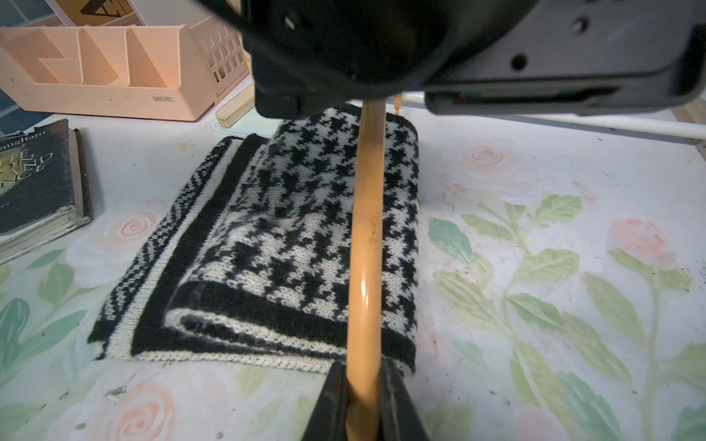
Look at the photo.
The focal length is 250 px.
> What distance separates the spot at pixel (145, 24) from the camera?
The camera sees the spot at pixel (145, 24) at a depth of 14.0 in.
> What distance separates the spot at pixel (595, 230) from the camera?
The camera sees the spot at pixel (595, 230) at a depth of 8.9 in.
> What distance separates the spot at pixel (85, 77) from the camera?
The camera sees the spot at pixel (85, 77) at a depth of 15.2 in.
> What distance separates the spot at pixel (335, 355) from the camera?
The camera sees the spot at pixel (335, 355) at a depth of 5.2 in.
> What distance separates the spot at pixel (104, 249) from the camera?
The camera sees the spot at pixel (104, 249) at a depth of 9.4 in.
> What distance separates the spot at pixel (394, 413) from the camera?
The camera sees the spot at pixel (394, 413) at a depth of 2.6 in.
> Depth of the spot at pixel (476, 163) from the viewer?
The spot at pixel (476, 163) is at a depth of 11.3 in.
